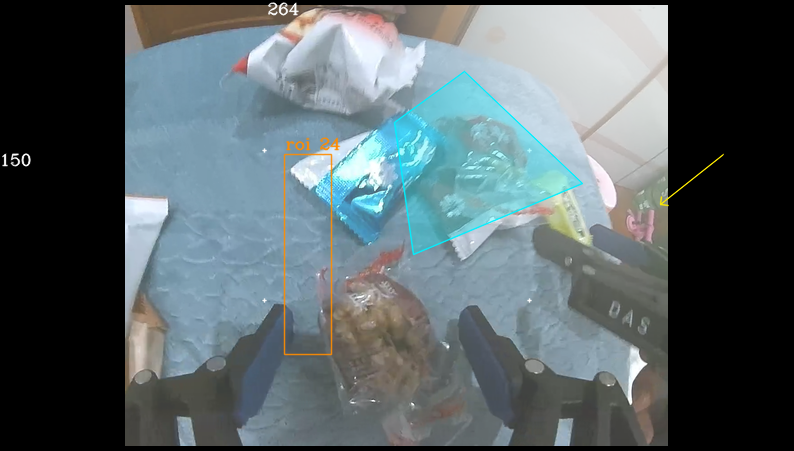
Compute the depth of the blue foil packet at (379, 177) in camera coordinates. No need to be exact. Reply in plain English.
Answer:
It's 123 mm away.
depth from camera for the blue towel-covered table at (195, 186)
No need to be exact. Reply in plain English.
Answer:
Close to 115 mm.
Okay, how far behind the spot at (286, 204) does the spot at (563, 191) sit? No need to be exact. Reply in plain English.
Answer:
About 28 mm.
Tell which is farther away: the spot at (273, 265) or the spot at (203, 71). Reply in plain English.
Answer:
It would be the spot at (203, 71).
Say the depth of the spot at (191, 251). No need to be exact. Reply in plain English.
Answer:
104 mm.
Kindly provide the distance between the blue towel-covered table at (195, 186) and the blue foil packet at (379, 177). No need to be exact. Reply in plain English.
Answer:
I get 96 mm.
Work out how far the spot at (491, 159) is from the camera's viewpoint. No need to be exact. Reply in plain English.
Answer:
Maybe 132 mm.
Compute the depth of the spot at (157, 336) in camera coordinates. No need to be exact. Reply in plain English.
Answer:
Maybe 82 mm.
